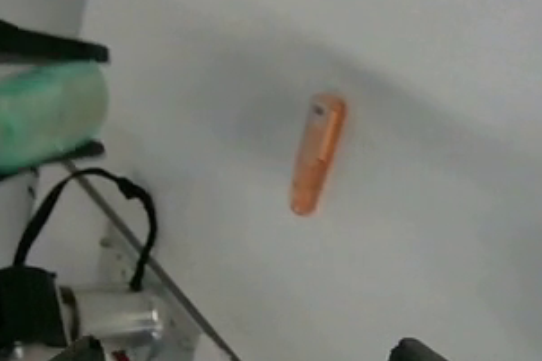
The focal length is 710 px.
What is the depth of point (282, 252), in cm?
52.6
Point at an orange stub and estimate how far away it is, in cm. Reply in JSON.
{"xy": [329, 108], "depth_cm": 46.5}
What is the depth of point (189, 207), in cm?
62.8
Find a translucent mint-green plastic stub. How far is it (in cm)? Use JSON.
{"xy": [34, 114], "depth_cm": 21.4}
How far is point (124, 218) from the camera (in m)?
0.726
